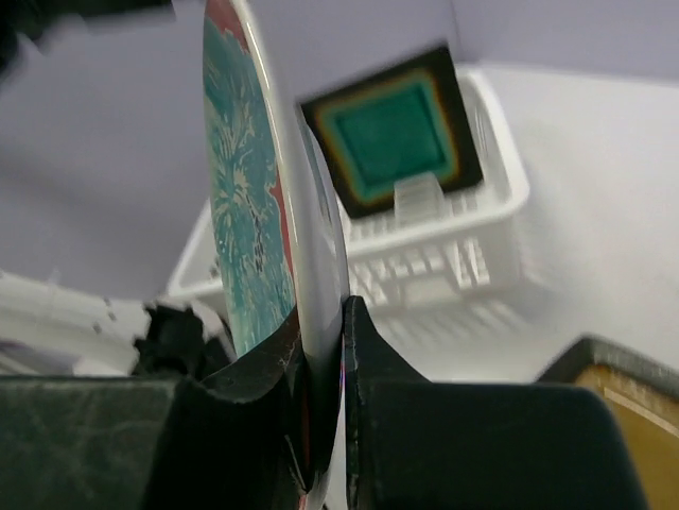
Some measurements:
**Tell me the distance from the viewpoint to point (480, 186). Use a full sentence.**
In this image, the depth of point (480, 186) is roughly 23.0 inches.

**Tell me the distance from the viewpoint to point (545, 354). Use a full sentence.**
In this image, the depth of point (545, 354) is roughly 16.1 inches.

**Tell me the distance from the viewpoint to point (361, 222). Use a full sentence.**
In this image, the depth of point (361, 222) is roughly 25.8 inches.

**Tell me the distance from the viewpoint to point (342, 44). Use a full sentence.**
In this image, the depth of point (342, 44) is roughly 29.6 inches.

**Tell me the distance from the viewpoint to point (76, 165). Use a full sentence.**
In this image, the depth of point (76, 165) is roughly 24.2 inches.

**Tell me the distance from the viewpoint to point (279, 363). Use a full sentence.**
In this image, the depth of point (279, 363) is roughly 3.4 inches.

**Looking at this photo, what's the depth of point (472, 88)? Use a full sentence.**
The distance from the camera to point (472, 88) comes out to 21.2 inches.

